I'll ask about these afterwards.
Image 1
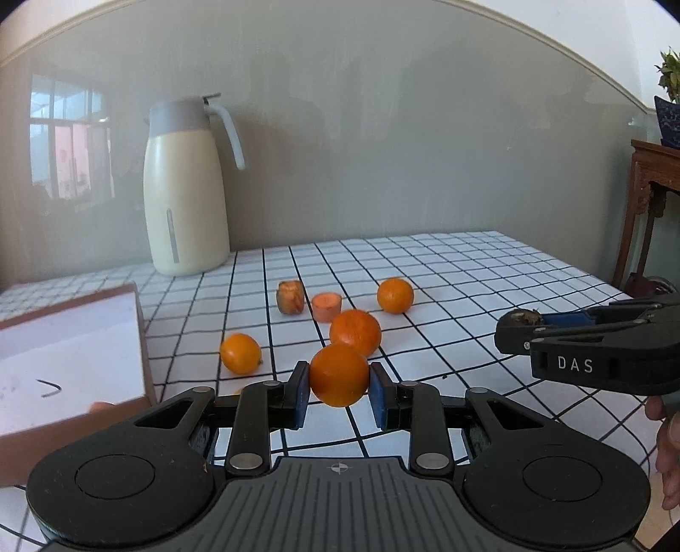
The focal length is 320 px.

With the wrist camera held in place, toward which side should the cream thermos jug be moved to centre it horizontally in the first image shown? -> right
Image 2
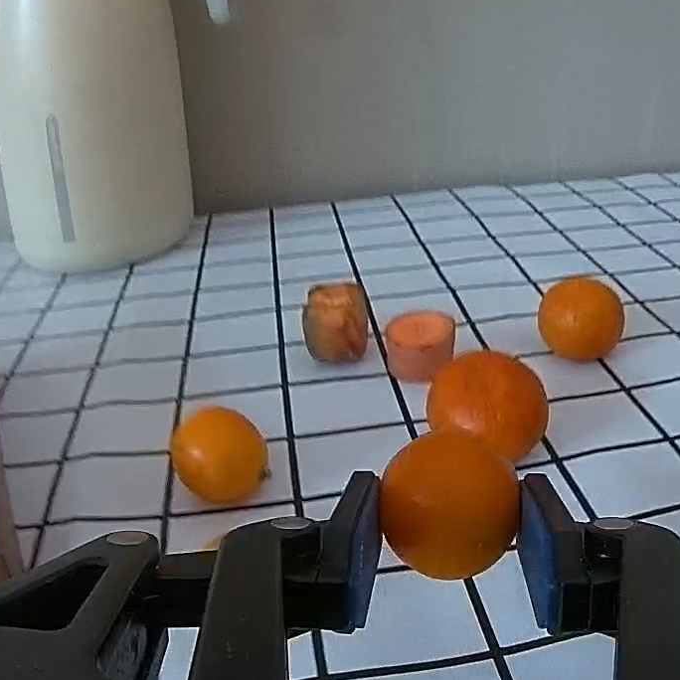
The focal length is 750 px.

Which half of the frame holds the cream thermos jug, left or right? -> left
